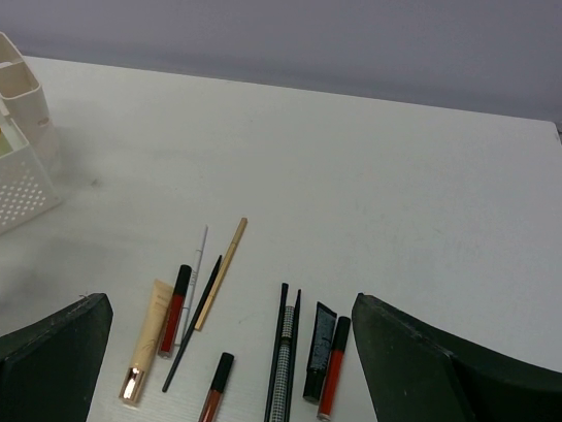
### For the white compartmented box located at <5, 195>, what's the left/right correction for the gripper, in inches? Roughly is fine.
10 in to the left

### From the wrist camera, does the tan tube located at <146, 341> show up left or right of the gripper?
Left

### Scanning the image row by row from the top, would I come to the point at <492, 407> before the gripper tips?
No

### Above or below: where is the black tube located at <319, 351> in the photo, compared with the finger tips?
Below

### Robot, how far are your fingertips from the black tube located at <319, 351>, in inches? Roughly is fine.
11 in

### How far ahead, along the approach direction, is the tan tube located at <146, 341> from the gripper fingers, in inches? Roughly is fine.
4 in

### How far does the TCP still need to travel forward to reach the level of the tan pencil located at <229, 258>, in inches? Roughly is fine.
8 in

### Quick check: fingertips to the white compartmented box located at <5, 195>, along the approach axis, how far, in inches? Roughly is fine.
10 in

